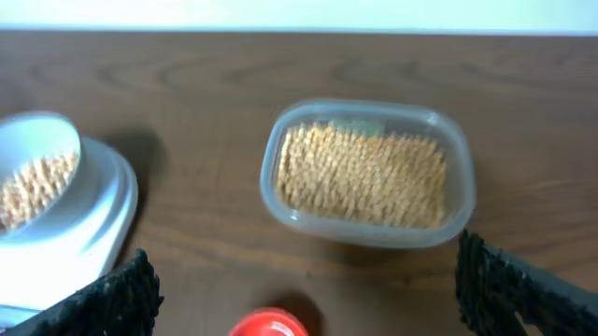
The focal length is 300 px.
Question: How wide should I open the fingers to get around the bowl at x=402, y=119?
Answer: 16 centimetres

